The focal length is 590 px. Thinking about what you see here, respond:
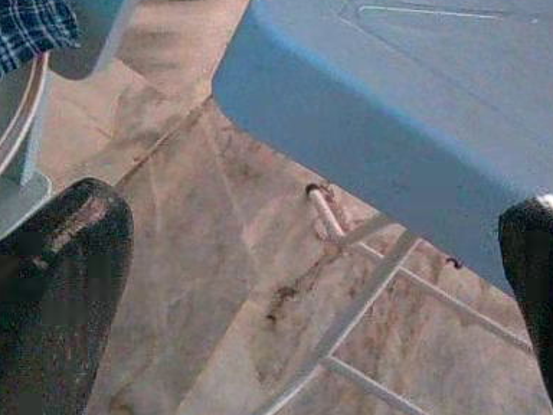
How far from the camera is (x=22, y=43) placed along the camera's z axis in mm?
354

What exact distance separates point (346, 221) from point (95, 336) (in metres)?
1.135

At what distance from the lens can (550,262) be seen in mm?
87

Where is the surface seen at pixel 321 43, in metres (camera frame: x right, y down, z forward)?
(0.014, -0.050, 0.175)

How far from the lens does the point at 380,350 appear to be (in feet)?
3.520

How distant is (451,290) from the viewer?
1.207m

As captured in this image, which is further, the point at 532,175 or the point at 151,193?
the point at 151,193

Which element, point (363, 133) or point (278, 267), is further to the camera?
point (278, 267)

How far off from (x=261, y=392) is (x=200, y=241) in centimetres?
28.5

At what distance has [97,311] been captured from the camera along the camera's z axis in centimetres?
8.7

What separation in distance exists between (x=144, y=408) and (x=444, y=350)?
1.884ft

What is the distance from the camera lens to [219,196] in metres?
1.134

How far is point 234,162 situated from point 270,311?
33.0cm

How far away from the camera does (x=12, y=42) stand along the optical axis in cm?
35.0

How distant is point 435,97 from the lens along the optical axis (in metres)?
0.181

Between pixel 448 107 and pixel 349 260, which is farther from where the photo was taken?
pixel 349 260

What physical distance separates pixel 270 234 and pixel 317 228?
10.9 cm

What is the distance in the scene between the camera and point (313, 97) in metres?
0.183

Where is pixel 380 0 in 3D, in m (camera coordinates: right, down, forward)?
(0.037, -0.072, 0.201)

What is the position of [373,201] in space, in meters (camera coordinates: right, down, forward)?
(0.033, -0.002, 0.199)

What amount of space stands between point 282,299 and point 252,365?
0.459 feet
